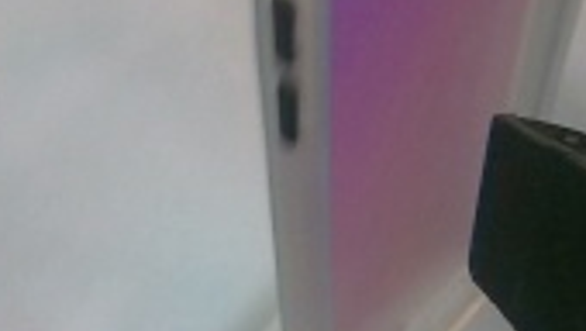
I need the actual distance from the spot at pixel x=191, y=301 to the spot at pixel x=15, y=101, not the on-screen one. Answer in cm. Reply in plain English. Straight-line distance, the spot at pixel x=191, y=301 to the spot at pixel x=15, y=101: 8.3 centimetres.
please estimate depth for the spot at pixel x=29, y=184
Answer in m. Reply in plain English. Looking through the camera, the spot at pixel x=29, y=184 is about 0.211 metres away.
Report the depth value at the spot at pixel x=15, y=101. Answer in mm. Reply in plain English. Measured from the camera, the spot at pixel x=15, y=101 is 223 millimetres away.
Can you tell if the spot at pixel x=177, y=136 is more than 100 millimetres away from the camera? yes
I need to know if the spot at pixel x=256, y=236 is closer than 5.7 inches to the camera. no
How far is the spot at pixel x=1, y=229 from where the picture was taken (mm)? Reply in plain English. Measured from the camera, the spot at pixel x=1, y=229 is 199 millimetres away.
